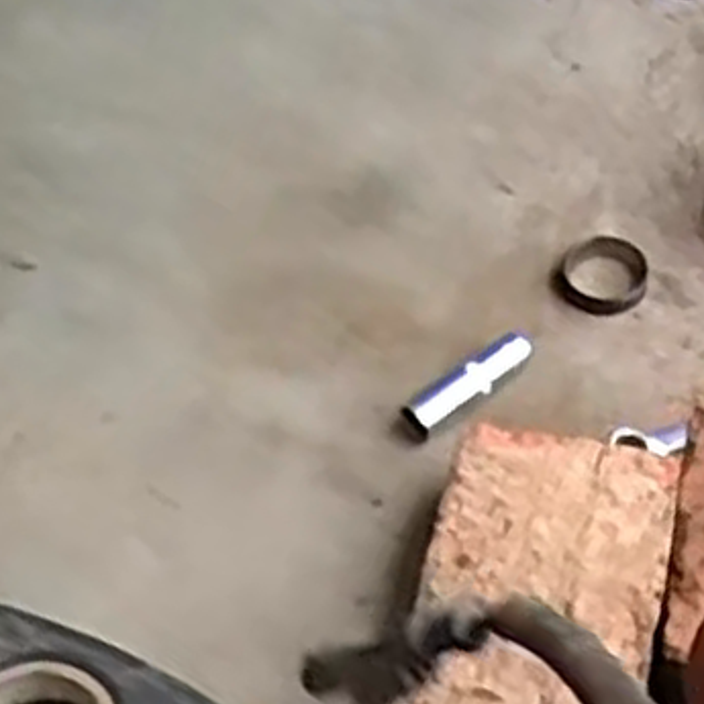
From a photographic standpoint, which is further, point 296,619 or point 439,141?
point 439,141

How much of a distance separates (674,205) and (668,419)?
0.154 meters

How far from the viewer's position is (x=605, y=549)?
66.0 centimetres

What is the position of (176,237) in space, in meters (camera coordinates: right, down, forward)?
(-0.103, -0.067, 0.862)

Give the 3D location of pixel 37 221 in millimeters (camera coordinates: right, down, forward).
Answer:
(-186, -78, 873)

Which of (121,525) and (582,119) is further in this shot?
(582,119)

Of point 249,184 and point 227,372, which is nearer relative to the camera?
point 227,372

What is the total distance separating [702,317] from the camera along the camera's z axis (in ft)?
2.615

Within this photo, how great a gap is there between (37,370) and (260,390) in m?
0.123

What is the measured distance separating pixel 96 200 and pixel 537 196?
0.266 meters

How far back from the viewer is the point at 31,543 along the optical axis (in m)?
0.738

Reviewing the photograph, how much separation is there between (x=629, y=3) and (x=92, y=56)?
360mm

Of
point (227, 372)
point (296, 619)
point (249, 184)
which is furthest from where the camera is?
point (249, 184)

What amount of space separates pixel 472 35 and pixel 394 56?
0.056 m

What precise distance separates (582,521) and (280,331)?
0.737ft

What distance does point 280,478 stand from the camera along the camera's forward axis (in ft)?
2.473

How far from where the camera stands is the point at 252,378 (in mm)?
796

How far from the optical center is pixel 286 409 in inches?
30.73

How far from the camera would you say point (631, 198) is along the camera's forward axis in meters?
0.859

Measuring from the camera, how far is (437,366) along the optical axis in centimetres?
78.1

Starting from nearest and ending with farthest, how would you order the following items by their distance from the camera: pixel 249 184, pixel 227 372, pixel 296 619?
1. pixel 296 619
2. pixel 227 372
3. pixel 249 184

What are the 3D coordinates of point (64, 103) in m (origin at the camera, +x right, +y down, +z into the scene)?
(-0.182, -0.159, 0.934)

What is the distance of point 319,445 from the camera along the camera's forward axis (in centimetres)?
76.4
